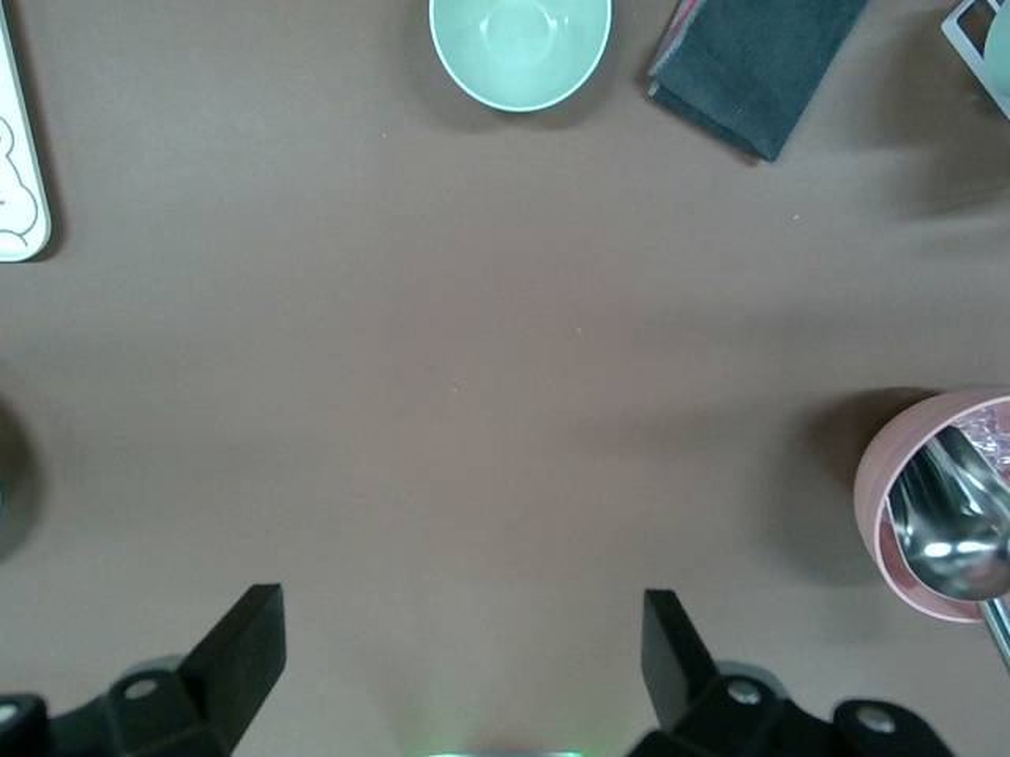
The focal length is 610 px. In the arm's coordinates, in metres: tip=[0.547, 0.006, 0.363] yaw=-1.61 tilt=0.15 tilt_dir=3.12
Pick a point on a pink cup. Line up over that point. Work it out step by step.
Pink cup: at (912, 426)
Spot straight below the gripper: (490, 339)
Offset right in the image ≈ 0.327 m
Offset up in the image ≈ -0.060 m
Image right, in the arm's axes = (cos(yaw), sin(yaw)) = (cos(-1.61), sin(-1.61)) = (-0.039, -0.999)
Image up, in the arm's axes = (-sin(yaw), cos(yaw)) = (0.999, -0.039)
Move = offset right × image right + offset up × image up = 0.327 × (-0.039, -0.999) + (-0.060) × (0.999, -0.039) = (-0.073, -0.324) m
Goal = tip + move = (0.547, 0.006) + (-0.073, -0.324) = (0.474, -0.318) m
Length of the move = √((-0.073)² + (-0.324)²) = 0.332 m
Already lined up (within 0.02 m)? 0.332 ≥ 0.02, so no
